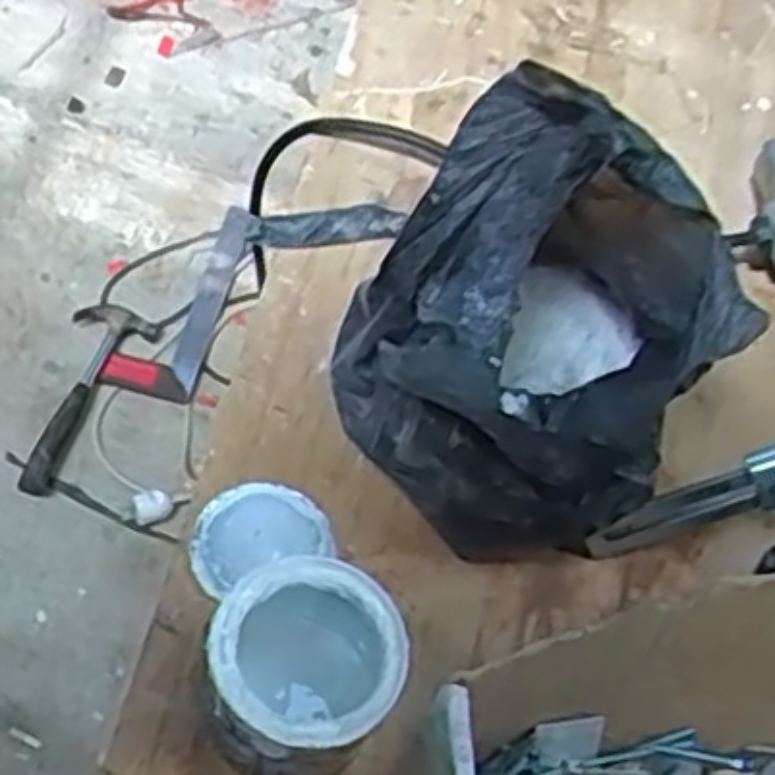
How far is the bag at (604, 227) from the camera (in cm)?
46.7
